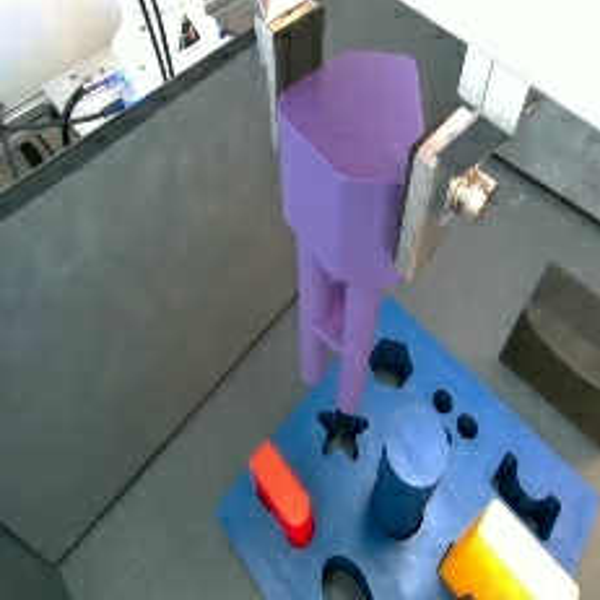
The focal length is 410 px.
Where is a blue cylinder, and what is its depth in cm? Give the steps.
Position in the image: (416, 445)
Opposite edges: (381, 465), (436, 479)
Size in the image = √((436 − 381)² + (479 − 465)²) = 57 px
Physical size ≈ 3.5 cm
Distance from the camera = focal length × physical size ÷ size in the image = 410 × 3.5 ÷ 57 = 25.2 cm
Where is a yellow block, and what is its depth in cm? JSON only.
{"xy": [497, 557], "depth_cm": 22.8}
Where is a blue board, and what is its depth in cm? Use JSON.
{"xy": [341, 487], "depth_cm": 34.1}
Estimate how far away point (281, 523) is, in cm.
31.3
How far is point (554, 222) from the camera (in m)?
0.547
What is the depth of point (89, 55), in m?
0.816
